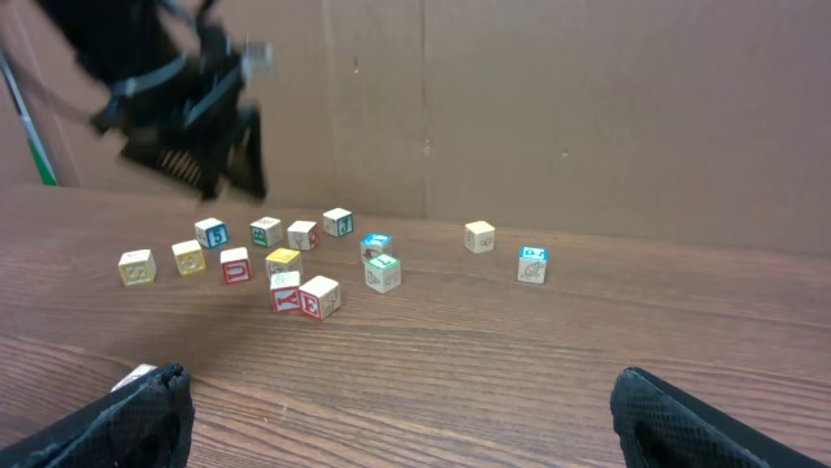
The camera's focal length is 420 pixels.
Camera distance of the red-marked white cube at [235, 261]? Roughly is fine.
about 484 mm
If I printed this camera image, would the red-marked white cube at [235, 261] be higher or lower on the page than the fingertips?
higher
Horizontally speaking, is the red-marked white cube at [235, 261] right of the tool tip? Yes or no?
no
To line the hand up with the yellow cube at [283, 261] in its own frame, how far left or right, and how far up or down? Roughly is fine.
147 mm left; 156 mm down
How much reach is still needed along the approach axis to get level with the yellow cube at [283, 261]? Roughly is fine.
about 346 mm
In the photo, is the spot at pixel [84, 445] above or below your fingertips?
below
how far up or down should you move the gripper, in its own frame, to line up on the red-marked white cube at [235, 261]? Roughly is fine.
161 mm down
